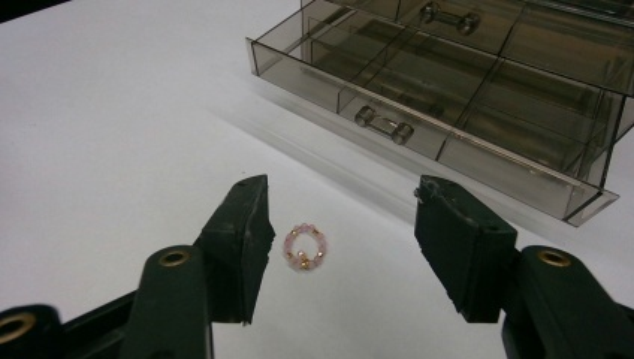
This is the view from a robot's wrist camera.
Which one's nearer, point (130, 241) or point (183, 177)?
It's point (130, 241).
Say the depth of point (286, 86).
23.3 centimeters.
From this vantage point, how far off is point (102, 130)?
Around 25.2 centimeters.
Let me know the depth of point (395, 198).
About 21.7 centimeters from the camera.
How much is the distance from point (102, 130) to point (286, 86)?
Looks like 15.0 centimeters.
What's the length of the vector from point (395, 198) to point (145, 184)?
Straight line: 16.9 centimeters.
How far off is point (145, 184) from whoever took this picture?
Around 22.0 centimeters.
